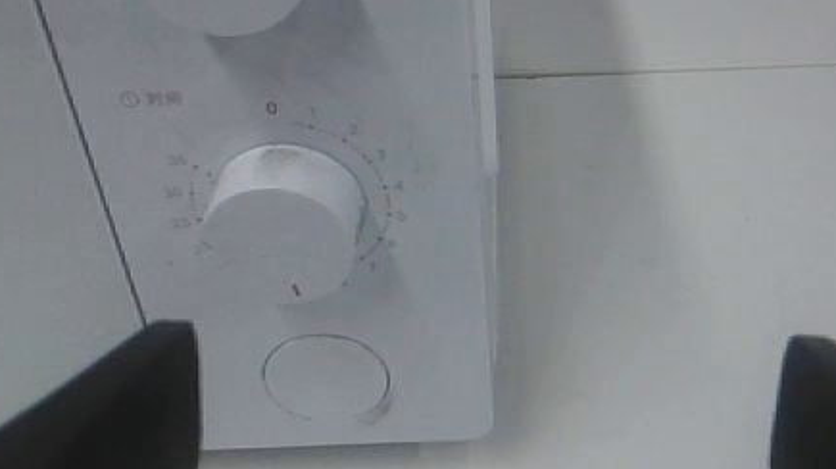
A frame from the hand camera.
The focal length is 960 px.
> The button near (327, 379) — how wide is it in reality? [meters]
It measures about 0.036 meters.
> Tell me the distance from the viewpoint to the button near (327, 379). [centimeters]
It's 27.3 centimeters away.
